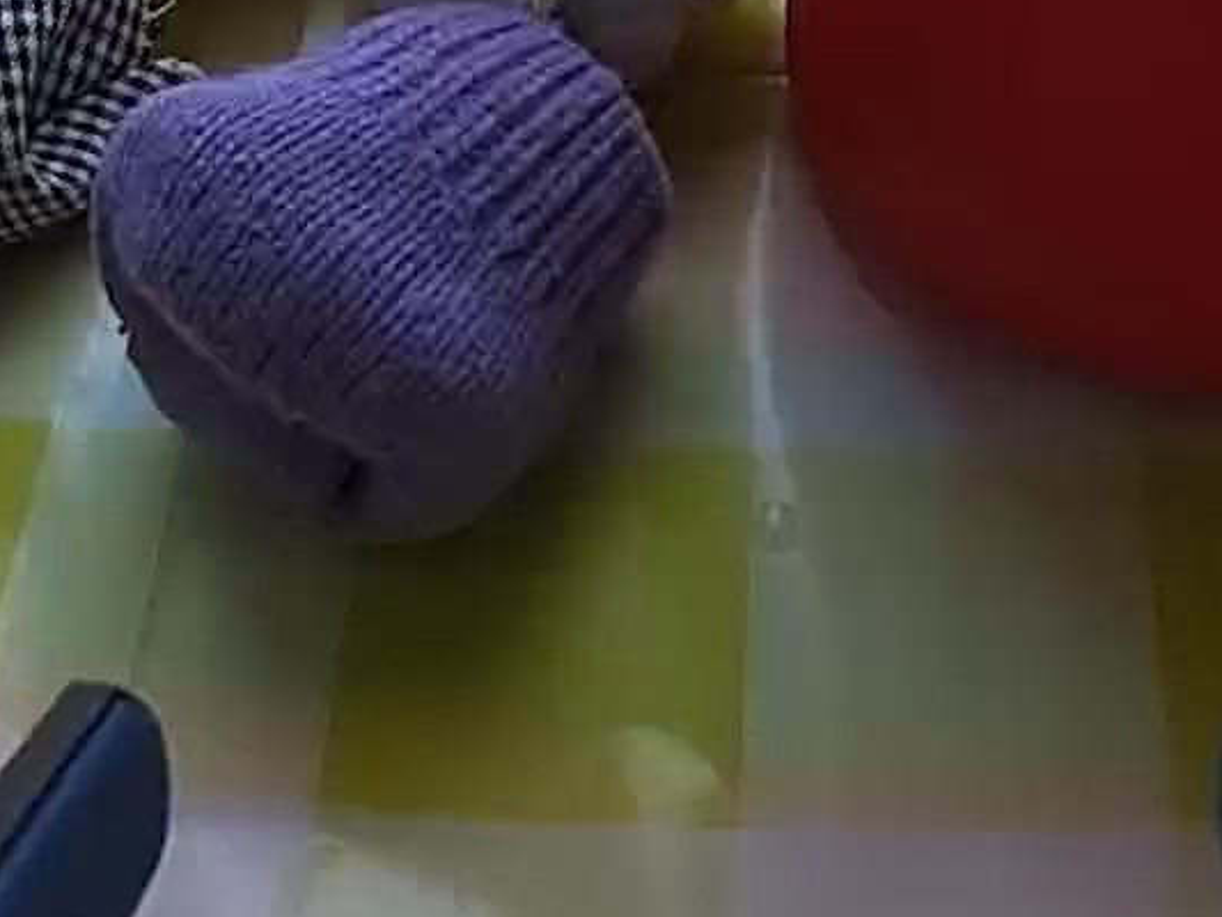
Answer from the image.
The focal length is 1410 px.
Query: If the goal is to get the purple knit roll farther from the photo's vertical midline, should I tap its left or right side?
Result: right
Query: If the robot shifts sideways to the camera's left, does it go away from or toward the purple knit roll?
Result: toward
